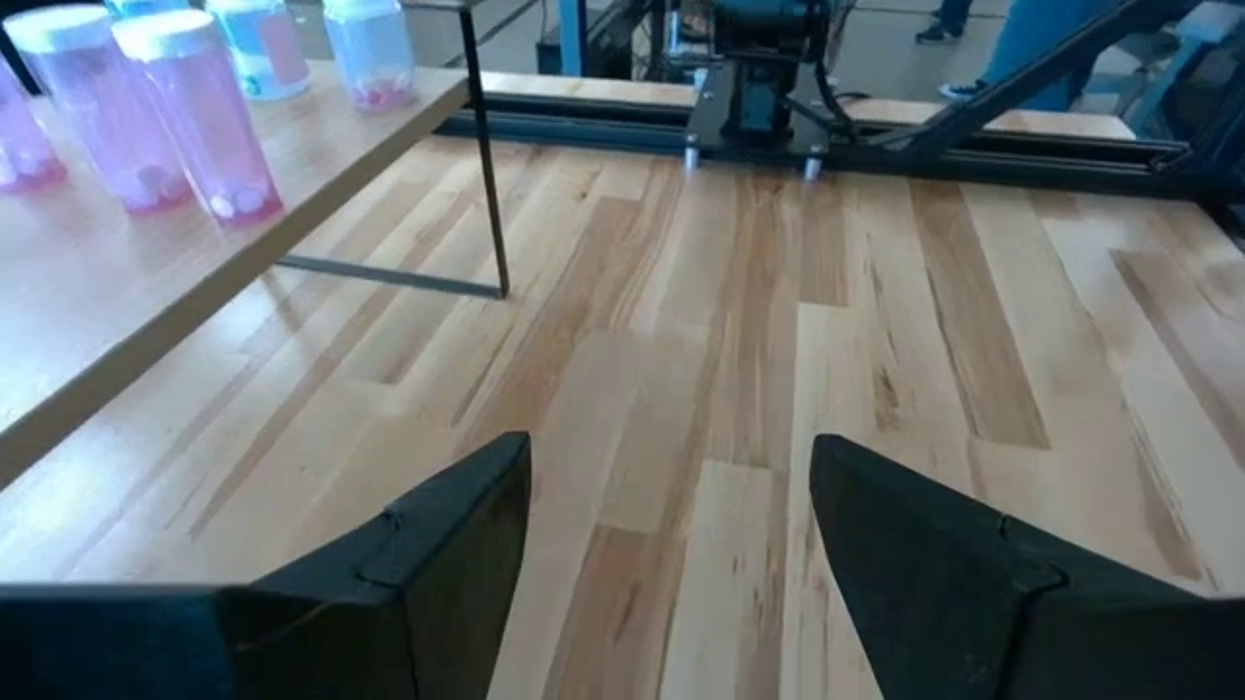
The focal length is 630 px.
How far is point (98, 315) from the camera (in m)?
0.18
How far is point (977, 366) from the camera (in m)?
0.36
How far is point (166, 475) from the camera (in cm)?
31.3
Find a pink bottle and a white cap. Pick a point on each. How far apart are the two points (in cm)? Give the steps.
Pink bottle: at (170, 41), depth ≈ 17.7 cm
White cap: at (35, 30), depth ≈ 18.5 cm
Gap across the image ≈ 4.5 cm
Depth gap = 18.5 - 17.7 = 0.8 cm
Straight-line distance = √(gap across the image² + depth gap²) = √(4.5² + 0.8²) = 4.6 cm
